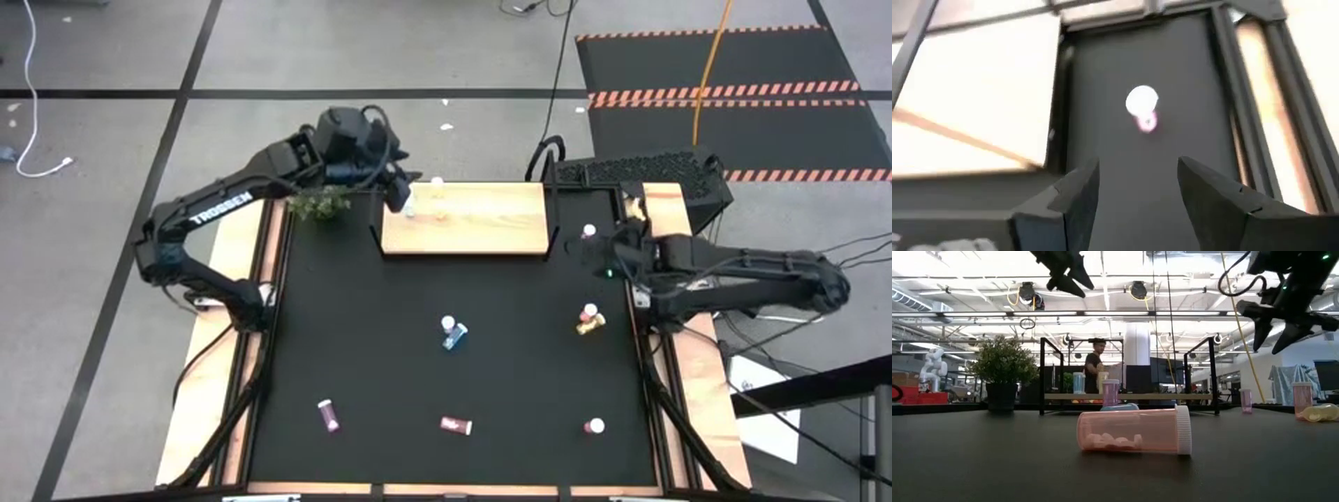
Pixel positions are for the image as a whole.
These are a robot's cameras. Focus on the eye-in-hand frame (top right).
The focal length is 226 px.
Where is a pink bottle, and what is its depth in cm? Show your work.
Pixel: (1142, 107)
Opposite edges: (1126, 107), (1154, 109)
Apparent size = √((1154 - 1126)² + (109 - 107)²) = 28 px
Actual size ≈ 2.7 cm
Depth = focal length × actual size / apparent size = 226 × 2.7 / 28 = 21.8 cm
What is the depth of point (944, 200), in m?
0.275
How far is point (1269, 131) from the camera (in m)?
0.225
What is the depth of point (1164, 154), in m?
0.244
